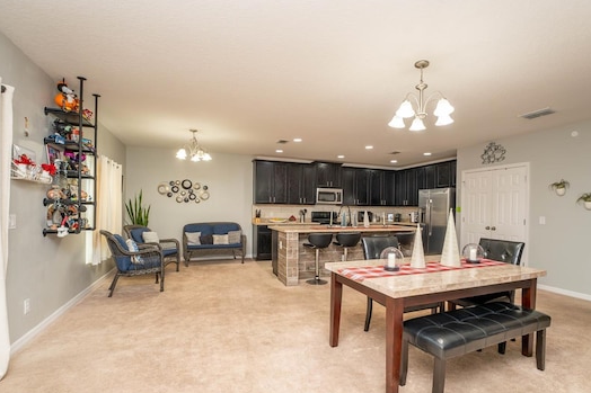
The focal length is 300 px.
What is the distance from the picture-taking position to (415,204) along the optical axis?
7.87 meters

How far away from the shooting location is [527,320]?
1.96 m

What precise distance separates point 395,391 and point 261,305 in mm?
2137

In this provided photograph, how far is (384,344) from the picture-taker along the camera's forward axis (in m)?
2.55

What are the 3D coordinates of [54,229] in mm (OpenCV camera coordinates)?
(-2339, 329, 3042)

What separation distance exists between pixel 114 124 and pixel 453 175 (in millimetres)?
6533

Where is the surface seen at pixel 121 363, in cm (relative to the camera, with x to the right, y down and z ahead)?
(-132, 128, 229)

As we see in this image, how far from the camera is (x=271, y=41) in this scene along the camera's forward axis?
234 centimetres

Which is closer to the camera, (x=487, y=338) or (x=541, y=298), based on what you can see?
(x=487, y=338)

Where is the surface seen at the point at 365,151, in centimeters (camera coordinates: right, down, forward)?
(152, -94, 634)

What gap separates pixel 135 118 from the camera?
14.6 ft

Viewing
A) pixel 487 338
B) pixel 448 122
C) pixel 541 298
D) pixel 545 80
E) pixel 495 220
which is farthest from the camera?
pixel 495 220

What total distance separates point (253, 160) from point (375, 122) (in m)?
3.71

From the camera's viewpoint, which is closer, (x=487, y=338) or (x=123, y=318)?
(x=487, y=338)

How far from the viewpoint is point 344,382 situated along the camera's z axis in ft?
6.52

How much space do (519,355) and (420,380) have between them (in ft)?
3.34

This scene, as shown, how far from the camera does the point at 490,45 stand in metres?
2.26

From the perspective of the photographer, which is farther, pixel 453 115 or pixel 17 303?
pixel 453 115

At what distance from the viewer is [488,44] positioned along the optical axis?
225cm

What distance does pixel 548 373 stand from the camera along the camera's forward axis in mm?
2030

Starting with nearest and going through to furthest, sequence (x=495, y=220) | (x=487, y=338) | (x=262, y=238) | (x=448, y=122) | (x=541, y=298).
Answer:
(x=487, y=338)
(x=448, y=122)
(x=541, y=298)
(x=495, y=220)
(x=262, y=238)

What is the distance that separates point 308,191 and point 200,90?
451cm

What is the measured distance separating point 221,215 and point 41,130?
14.2 ft
